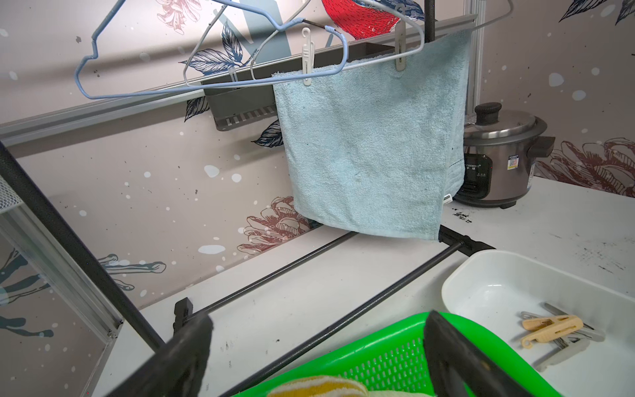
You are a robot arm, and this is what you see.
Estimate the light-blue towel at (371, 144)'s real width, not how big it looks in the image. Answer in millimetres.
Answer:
303 millimetres
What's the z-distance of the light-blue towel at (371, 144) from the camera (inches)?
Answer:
15.7 inches
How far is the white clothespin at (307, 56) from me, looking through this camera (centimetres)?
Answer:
34.8 centimetres
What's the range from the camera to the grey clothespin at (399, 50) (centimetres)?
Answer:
32.5 centimetres
